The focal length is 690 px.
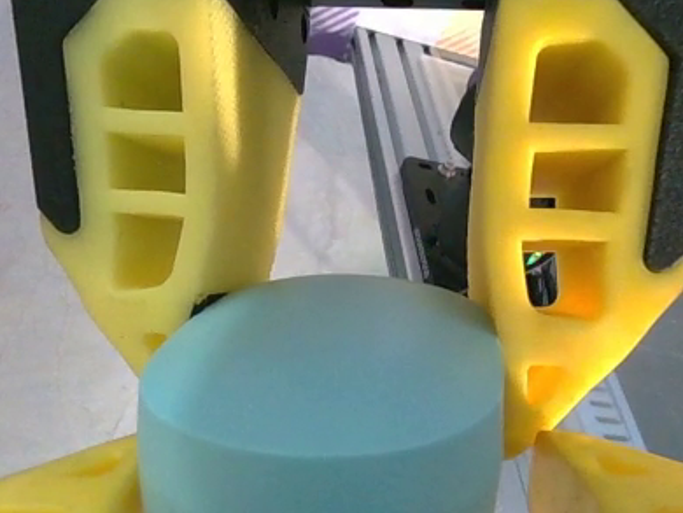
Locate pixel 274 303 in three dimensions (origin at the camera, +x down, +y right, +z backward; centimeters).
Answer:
(0.6, -0.9, -8.9)

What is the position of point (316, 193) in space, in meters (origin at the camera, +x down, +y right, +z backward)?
(-0.043, -0.017, -0.467)

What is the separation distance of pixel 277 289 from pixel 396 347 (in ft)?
0.066

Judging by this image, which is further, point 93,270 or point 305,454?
point 93,270

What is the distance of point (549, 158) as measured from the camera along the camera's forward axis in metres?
0.081

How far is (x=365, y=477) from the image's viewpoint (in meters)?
0.063

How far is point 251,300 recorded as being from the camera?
90 millimetres

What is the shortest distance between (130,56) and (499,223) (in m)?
0.050

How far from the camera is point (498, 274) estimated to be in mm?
85

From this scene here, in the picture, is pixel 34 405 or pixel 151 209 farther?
pixel 34 405

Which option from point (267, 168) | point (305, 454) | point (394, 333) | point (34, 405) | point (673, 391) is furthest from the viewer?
point (673, 391)

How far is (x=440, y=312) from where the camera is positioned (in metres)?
0.089

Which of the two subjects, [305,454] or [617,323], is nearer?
[305,454]

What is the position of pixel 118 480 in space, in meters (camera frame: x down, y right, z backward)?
(0.024, -0.024, -0.075)

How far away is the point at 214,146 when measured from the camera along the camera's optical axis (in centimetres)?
8.7

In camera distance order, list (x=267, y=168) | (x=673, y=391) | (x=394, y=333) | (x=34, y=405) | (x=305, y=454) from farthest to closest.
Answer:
(x=673, y=391)
(x=34, y=405)
(x=267, y=168)
(x=394, y=333)
(x=305, y=454)

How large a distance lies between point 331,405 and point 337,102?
0.511 m

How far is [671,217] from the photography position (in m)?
0.079

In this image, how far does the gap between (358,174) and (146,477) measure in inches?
17.14

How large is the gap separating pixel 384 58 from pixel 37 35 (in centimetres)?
58.6

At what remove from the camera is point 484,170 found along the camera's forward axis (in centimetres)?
8.3

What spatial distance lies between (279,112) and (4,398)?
0.801 feet

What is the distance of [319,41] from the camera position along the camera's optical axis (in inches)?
26.54
